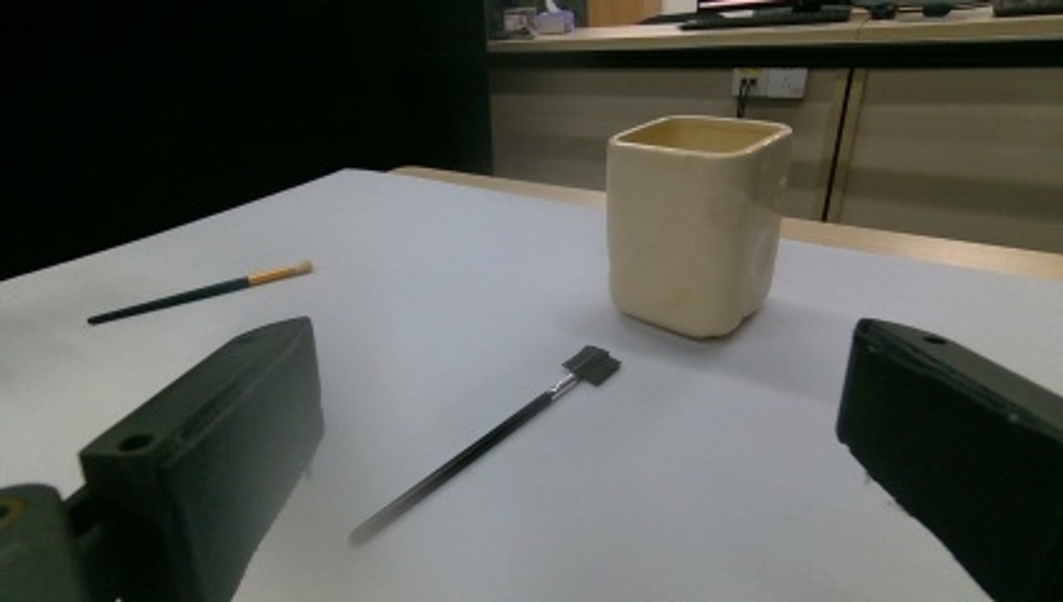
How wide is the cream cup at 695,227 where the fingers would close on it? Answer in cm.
9.6 centimetres.
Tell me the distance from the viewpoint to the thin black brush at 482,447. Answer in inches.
10.0 inches.
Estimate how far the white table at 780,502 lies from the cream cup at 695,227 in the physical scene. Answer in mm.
135 millimetres.
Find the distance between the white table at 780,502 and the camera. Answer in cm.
21.5 centimetres.
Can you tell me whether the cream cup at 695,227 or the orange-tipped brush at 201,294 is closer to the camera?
The cream cup.
